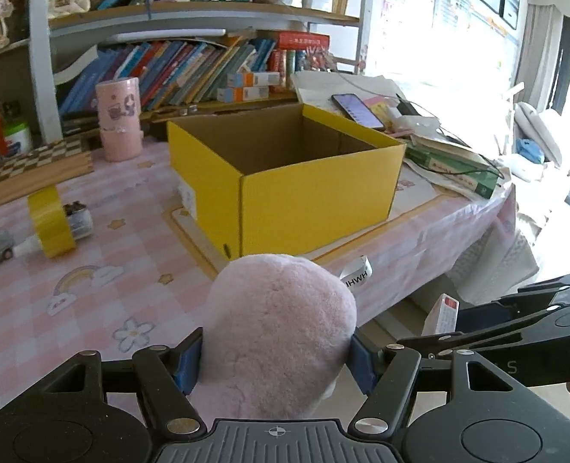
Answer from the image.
**Which of point (508,57) or point (96,327) is the shorter distance from the camera?**
point (96,327)

**Which of point (498,394) or point (268,409) is the shorter distance from the camera?**
point (498,394)

**Which of point (470,74) or point (552,228) is the shorter distance from the camera?**
point (552,228)

**Find the real distance, not the image one, between point (552,228) and point (470,74). In cm, please. A rough figure will do.**
128

**distance point (276,104) and point (268,409)
In cm, please. A rough figure will do.**
92

**From the camera, how far is point (276,104) in cm? A rough figure will do.**
91

